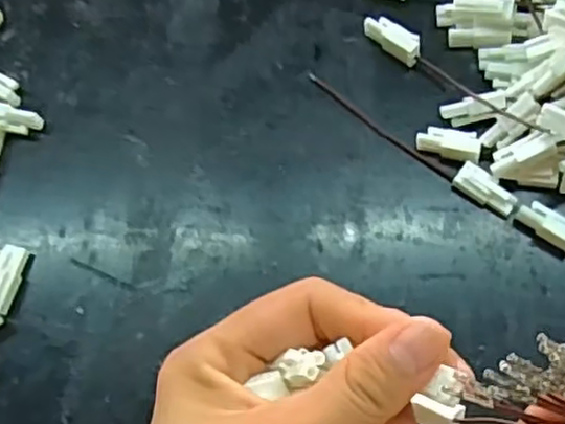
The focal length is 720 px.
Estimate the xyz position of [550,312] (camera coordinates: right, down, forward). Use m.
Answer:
(0.101, 0.038, 0.254)

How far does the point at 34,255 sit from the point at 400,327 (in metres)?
0.157

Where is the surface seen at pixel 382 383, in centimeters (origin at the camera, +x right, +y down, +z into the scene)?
(2.8, 4.7, 19.0)

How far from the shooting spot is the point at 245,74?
0.989 feet

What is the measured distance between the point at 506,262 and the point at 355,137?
0.077 m

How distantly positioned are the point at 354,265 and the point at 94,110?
0.403 ft

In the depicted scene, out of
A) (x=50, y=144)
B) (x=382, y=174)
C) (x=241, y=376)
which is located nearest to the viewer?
(x=241, y=376)

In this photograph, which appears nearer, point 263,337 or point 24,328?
point 263,337

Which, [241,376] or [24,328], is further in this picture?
[24,328]

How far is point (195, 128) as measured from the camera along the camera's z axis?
0.296 m

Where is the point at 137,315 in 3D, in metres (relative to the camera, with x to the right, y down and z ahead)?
(-0.051, 0.039, 0.276)

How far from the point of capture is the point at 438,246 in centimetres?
26.7

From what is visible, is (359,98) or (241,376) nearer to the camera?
(241,376)

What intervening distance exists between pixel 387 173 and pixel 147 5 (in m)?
0.124

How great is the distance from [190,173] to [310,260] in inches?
2.30

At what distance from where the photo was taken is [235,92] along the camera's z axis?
299 mm

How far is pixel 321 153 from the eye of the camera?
0.939 feet

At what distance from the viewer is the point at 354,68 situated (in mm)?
296

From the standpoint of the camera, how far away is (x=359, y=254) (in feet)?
0.889

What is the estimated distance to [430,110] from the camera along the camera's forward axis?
28.4 cm

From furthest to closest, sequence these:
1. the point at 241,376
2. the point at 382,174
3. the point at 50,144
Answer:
the point at 50,144 > the point at 382,174 > the point at 241,376

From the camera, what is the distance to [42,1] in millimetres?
324

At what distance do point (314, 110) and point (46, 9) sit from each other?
0.120 m
